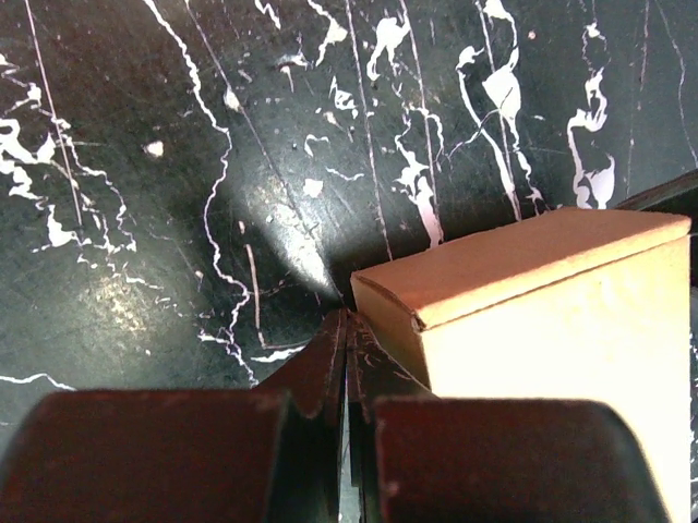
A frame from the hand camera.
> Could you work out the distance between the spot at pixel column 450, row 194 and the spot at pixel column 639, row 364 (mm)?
About 81 mm
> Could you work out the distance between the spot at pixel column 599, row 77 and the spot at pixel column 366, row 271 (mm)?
About 123 mm
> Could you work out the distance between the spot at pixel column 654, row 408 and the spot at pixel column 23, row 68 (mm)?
About 210 mm
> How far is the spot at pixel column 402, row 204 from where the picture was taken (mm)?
About 152 mm
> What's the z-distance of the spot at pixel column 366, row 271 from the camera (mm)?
About 145 mm
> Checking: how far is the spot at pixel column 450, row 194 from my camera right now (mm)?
About 157 mm
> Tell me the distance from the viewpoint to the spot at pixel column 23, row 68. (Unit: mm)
About 112 mm
